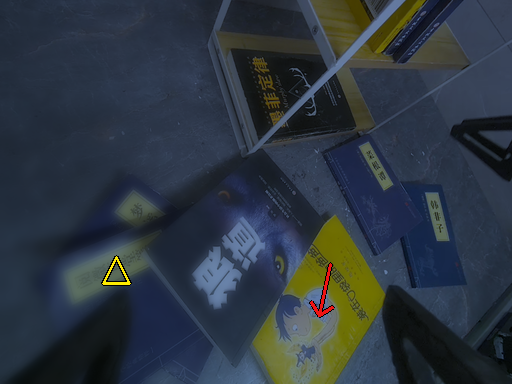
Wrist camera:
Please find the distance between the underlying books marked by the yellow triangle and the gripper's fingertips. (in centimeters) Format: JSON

{"value_cm": 21.8}

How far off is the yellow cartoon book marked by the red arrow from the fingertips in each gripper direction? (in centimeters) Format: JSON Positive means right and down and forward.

{"right_cm": 8.3, "down_cm": 23.1, "forward_cm": 15.0}

